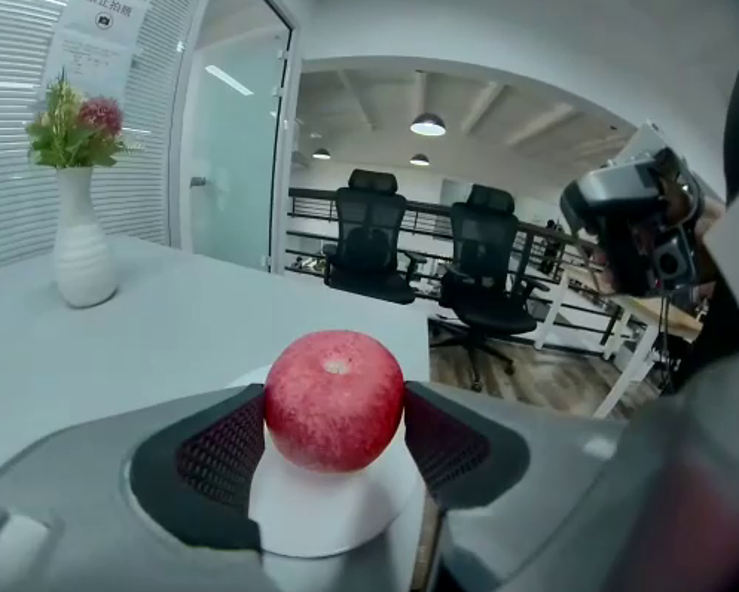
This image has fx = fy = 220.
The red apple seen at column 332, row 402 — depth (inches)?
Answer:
Roughly 3 inches
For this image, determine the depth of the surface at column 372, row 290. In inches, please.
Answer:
Roughly 51 inches
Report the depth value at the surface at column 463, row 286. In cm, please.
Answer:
Roughly 152 centimeters
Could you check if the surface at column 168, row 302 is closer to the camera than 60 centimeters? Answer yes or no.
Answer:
Yes
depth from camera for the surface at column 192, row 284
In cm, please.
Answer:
Roughly 32 centimeters
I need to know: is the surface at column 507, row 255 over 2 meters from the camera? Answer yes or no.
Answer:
No
